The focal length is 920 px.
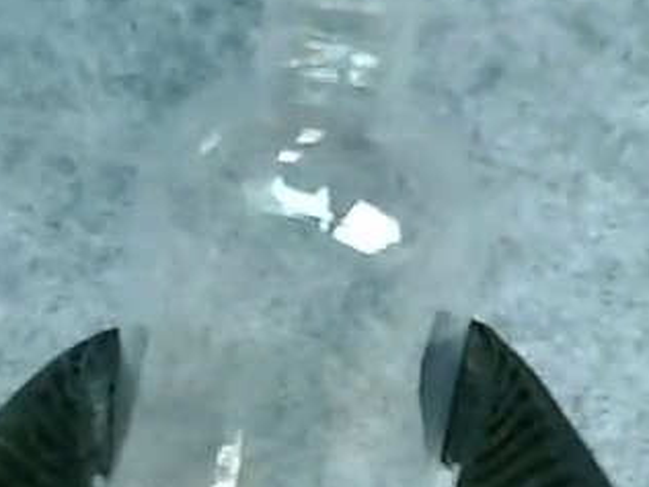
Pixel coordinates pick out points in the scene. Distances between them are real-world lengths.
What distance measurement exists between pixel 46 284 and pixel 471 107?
0.07 metres

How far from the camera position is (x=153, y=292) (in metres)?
0.13

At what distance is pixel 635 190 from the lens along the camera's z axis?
0.410 ft

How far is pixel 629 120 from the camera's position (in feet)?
0.40

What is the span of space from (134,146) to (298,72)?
0.97 inches

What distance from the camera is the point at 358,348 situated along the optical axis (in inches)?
5.13

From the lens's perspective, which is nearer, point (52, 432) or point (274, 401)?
point (52, 432)

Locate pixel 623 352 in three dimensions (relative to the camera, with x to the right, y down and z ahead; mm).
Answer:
(44, 16, 137)

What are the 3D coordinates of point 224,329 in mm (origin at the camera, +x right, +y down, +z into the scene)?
(-14, 12, 130)

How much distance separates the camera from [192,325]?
130mm

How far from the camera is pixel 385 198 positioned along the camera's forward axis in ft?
0.40

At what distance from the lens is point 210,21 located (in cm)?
11.5

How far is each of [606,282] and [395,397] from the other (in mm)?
34

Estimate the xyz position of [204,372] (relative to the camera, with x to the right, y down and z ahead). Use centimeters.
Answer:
(-1.7, 1.8, 13.3)

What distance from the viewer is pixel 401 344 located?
0.13 meters

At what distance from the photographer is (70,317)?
13.7 centimetres

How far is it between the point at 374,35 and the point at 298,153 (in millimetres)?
18

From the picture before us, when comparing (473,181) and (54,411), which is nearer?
(54,411)

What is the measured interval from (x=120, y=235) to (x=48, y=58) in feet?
0.09

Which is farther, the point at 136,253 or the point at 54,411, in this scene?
the point at 136,253
